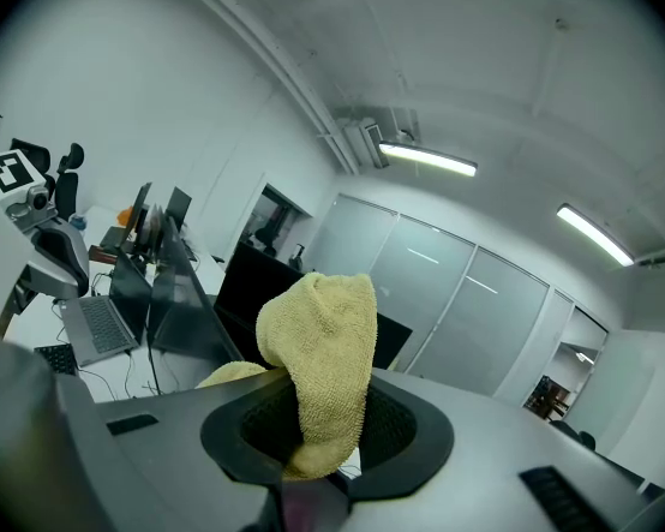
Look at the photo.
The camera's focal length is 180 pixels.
**What distance is pixel <407, 162> from the camera at? Round it.**
about 2.7 m

**How far from the camera would you say pixel <490, 332> is? Round it.**
about 1.7 m

**Find the distance between pixel <490, 332> and pixel <307, 165>. Round it.**
about 3.5 m

**So how far away from us is pixel <325, 213> in this picture? Round it.**
about 3.2 m

**How far away from the viewer does pixel <276, 189> sit? Round it.**
about 2.5 m

